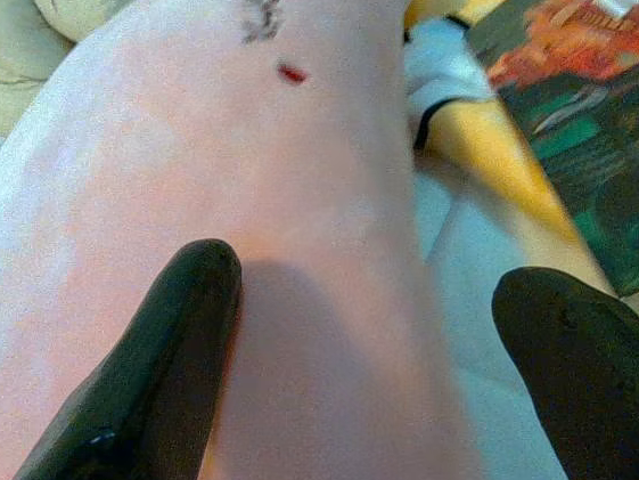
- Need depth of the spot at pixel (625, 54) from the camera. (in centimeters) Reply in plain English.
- From the lens, the spot at pixel (625, 54) is about 17.0 centimeters away.
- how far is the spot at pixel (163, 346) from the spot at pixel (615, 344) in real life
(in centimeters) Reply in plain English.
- Straight-line distance, the spot at pixel (615, 344) to the spot at pixel (163, 346): 6.5 centimeters.
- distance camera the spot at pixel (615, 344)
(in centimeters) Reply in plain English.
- As far as I can tell, the spot at pixel (615, 344) is 6.6 centimeters from the camera.
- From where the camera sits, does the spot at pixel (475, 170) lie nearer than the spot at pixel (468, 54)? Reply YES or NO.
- YES
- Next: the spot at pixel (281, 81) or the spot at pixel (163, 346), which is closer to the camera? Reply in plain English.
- Between the spot at pixel (281, 81) and the spot at pixel (163, 346), the one closer to the camera is the spot at pixel (163, 346).
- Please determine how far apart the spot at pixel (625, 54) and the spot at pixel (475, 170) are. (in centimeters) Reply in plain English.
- The spot at pixel (625, 54) and the spot at pixel (475, 170) are 6.8 centimeters apart.
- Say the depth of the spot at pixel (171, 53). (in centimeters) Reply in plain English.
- From the lens, the spot at pixel (171, 53) is about 16.1 centimeters away.
